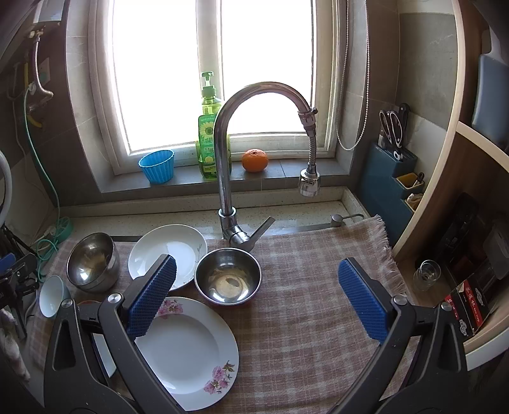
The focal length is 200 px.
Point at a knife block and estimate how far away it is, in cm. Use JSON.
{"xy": [391, 179], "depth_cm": 39.1}
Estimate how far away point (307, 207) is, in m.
0.561
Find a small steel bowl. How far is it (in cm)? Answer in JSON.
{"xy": [228, 280], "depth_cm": 33.5}
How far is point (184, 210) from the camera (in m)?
0.554
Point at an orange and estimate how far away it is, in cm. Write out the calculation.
Pixel: (254, 160)
Opposite edges: (241, 163), (267, 157)
Size in pixels = sqrt((267 - 241)**2 + (163 - 157)**2) = 27 px
True size ~ 7.3 cm
Depth = focal length * true size / size in pixels = 200 * 7.3 / 27 = 54.1 cm
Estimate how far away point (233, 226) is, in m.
0.407
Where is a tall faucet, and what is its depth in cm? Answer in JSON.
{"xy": [222, 154], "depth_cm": 31.3}
